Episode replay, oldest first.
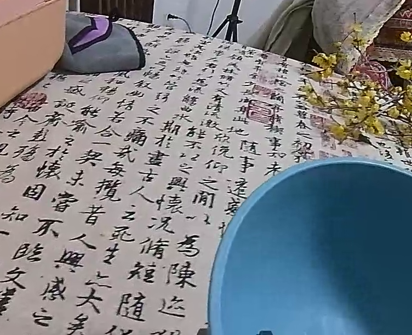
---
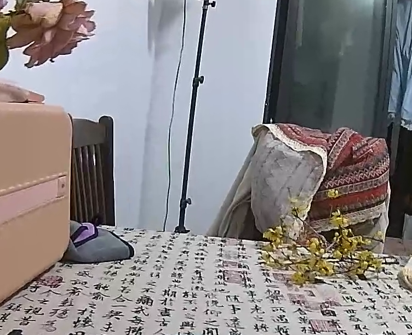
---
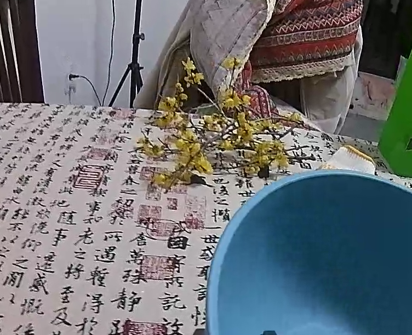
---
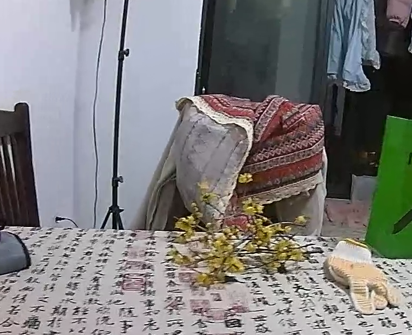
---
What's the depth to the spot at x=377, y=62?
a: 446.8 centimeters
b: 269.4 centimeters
b: 269.4 centimeters
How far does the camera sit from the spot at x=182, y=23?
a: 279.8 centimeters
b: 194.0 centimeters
b: 194.0 centimeters
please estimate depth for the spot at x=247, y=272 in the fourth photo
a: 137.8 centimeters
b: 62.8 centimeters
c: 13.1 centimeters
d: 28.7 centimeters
b: 62.8 centimeters
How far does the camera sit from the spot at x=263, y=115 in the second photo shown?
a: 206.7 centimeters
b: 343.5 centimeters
a: 206.7 centimeters
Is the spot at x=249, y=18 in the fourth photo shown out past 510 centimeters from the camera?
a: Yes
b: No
b: No
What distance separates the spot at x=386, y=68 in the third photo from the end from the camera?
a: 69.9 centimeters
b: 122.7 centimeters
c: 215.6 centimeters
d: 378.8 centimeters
c: 215.6 centimeters
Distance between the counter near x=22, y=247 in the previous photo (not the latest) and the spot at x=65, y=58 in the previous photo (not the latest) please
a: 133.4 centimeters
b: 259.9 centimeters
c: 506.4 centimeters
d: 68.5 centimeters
a: 133.4 centimeters
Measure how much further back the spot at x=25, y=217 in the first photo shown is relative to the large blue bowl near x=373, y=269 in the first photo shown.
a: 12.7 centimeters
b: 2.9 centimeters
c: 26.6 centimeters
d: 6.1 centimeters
a: 12.7 centimeters
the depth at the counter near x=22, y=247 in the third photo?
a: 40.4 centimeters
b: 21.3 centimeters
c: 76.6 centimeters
a: 40.4 centimeters
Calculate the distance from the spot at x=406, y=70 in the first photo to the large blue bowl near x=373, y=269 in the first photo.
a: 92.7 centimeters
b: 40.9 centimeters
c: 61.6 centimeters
b: 40.9 centimeters
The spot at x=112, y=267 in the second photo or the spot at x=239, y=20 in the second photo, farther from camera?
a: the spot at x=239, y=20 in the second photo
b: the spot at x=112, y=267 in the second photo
a: the spot at x=239, y=20 in the second photo
